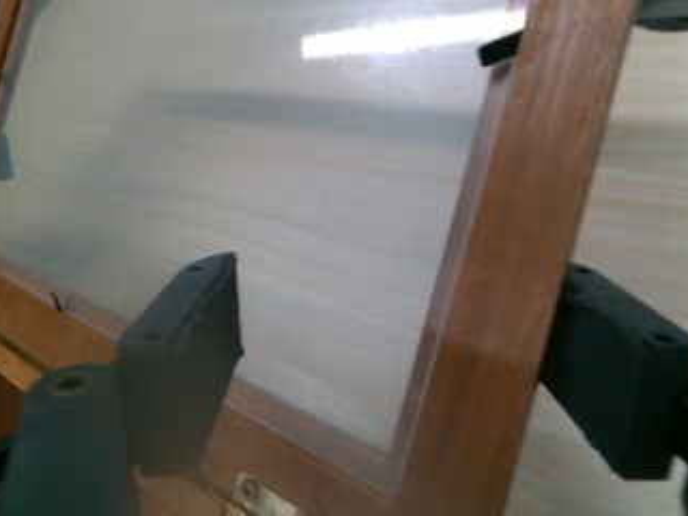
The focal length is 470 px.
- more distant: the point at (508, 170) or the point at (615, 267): point at (615, 267)
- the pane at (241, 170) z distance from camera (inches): 9.5
